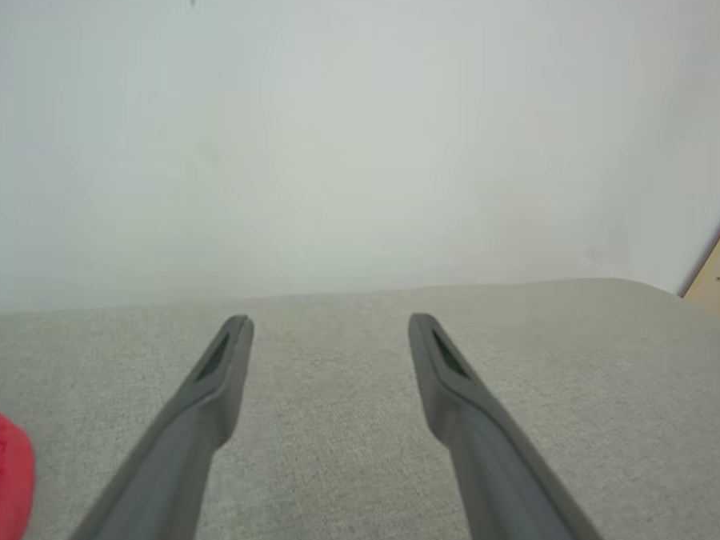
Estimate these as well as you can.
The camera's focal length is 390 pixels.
Operator: How far is it from point x=680, y=158 over to point x=584, y=424 (metres)? Return JSON.
Robot: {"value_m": 0.918}
Operator: Between point x=680, y=158 and point x=22, y=348, which is nearer the lens? Return JSON.
Robot: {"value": "point x=22, y=348"}
Operator: Please determine how far apart point x=634, y=160 and point x=230, y=248 are. (Unit: metres) Return JSON.
Robot: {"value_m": 0.816}
Operator: How distant is point x=479, y=316 from point x=313, y=237 (metres)? Return JSON.
Robot: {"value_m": 0.300}
Operator: distance from camera to point x=313, y=237 (metres)? Return JSON.
Robot: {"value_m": 0.597}
Operator: does point x=584, y=424 exceed 0.14 m in distance from the camera
Return JSON.
Robot: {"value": true}
Operator: How far back from the lens is point x=634, y=160 (metres)? Return JSON.
Robot: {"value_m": 0.837}
